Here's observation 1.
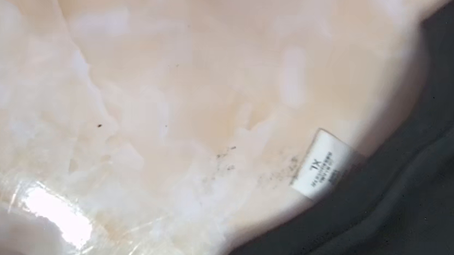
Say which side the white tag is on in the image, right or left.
Right.
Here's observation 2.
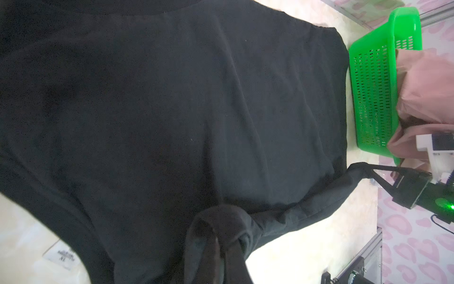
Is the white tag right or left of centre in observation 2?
Left.
